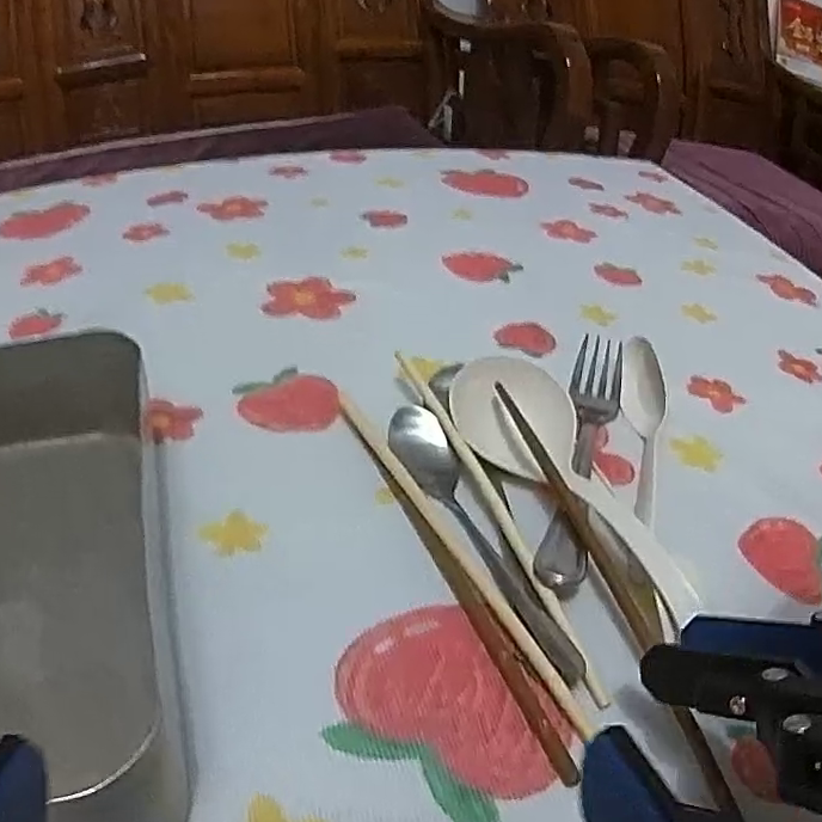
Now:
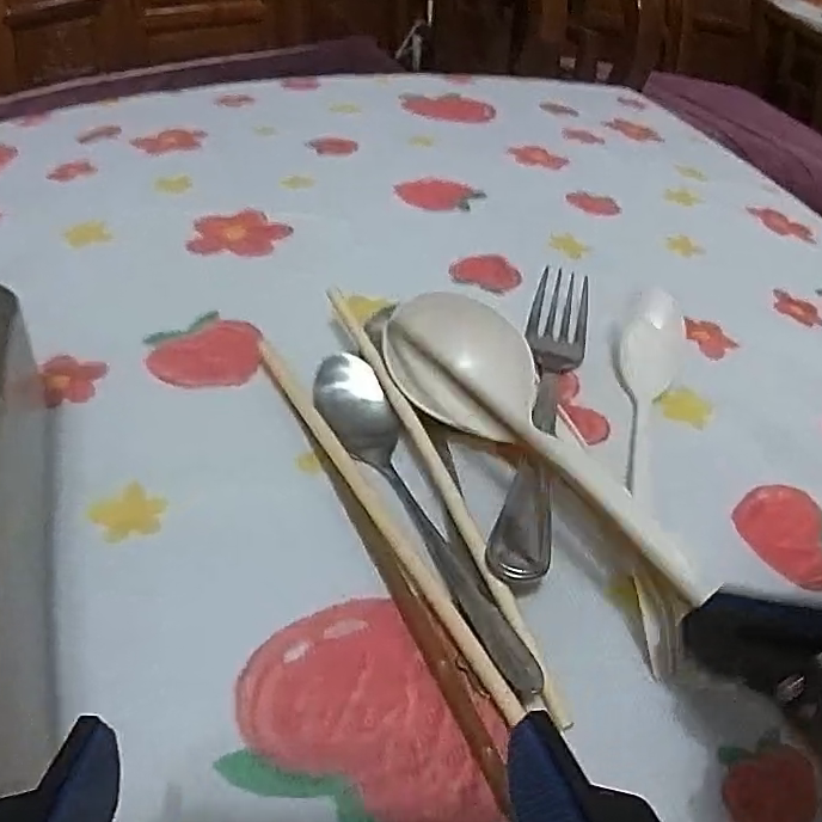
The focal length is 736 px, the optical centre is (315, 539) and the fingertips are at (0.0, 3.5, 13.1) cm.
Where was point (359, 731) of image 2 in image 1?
[437, 707]
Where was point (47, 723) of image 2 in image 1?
[177, 706]
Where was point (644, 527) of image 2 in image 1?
[654, 556]
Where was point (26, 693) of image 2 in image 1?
[163, 680]
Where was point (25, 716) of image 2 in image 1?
[163, 699]
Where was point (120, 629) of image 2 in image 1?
[232, 628]
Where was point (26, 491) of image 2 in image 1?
[155, 510]
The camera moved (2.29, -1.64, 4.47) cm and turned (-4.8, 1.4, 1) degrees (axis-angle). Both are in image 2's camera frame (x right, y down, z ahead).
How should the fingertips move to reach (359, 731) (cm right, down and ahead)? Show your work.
In image 1: (437, 707)
Lens distortion: small
With the camera's turn undone = (437, 707) rotated by (4.8, -1.4, -1) degrees = (419, 641)
Shift in y = 641 - 731 = -90 px
Pixels from centre = 641 - 539 = 102 px
Depth = (focal length * move down - pixels from centre * move ahead) / shift = (736 * (-1.64) - 102 * 4.47) / (-90) = (-1207.04 - 455.94) / (-90) = -1662.98 / (-90) = 18.5 cm
Right of the camera = (x - centre x) * depth / focal length = (359 - 315) * 18.5 / 736 = 1.1 cm
Down from the camera = (y - centre y) * depth / focal length = (731 - 539) * 18.5 / 736 = 4.8 cm
From the fingertips = (right, down, depth) - fingertips = (1.1, 4.8, 18.5) - (0.0, 3.5, 13.1) = (1.1, 1.3, 5.4) cm
Between the fingers? no
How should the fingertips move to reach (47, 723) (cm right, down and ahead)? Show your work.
In image 1: (177, 706)
Lens distortion: too large to triangulate
Depth ≈ 17.7 cm
Right of the camera ≈ -6.9 cm
Down from the camera ≈ 4.7 cm
From the fingertips = (right, down, depth) - fingertips = (-6.9, 4.7, 17.7) - (0.0, 3.5, 13.1) = (-6.9, 1.2, 4.6) cm
Between the fingers? no
